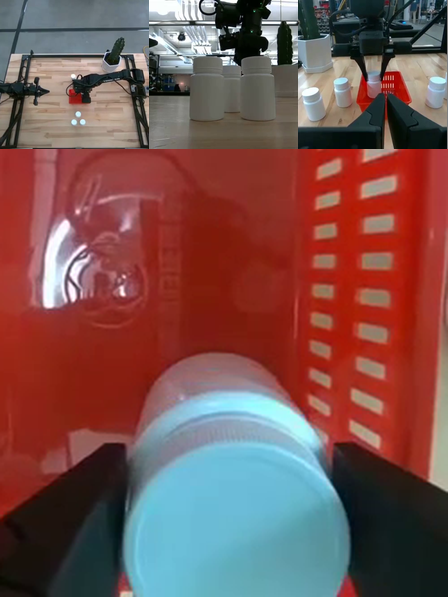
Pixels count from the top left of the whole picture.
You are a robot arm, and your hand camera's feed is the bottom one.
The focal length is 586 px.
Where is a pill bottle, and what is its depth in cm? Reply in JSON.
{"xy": [232, 503], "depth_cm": 8.6}
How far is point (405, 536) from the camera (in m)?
0.079
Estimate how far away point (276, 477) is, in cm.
8.6
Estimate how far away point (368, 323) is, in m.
0.118
